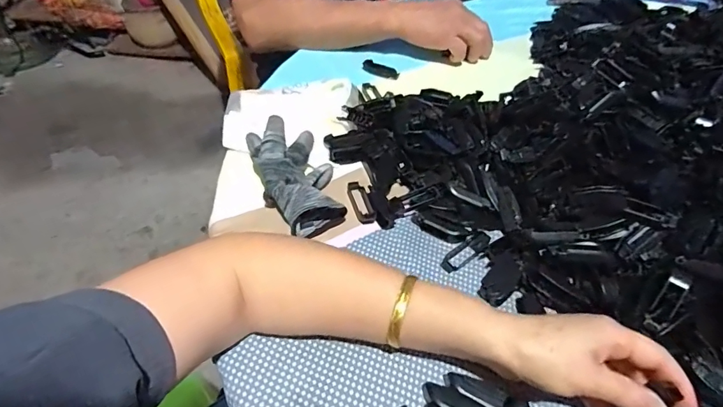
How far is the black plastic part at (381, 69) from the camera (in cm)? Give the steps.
Edge pixels: (362, 63), (398, 77)
True size ~ 5.6 cm
Size in pixels = sqrt((398 - 362)**2 + (77 - 63)**2) = 39 px
Focal length ~ 430 px
Distance = focal length * true size / size in pixels = 430 * 5.6 / 39 = 61.7 cm
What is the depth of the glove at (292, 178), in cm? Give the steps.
Edge pixels: (274, 115), (315, 237)
True size ~ 13.0 cm
Size in pixels = sqrt((315 - 274)**2 + (237 - 115)**2) = 129 px
Distance = focal length * true size / size in pixels = 430 * 13.0 / 129 = 43.3 cm
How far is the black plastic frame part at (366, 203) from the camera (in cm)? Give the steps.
Edge pixels: (352, 181), (369, 223)
True size ~ 4.6 cm
Size in pixels = sqrt((369 - 352)**2 + (223 - 181)**2) = 45 px
Distance = focal length * true size / size in pixels = 430 * 4.6 / 45 = 44.0 cm
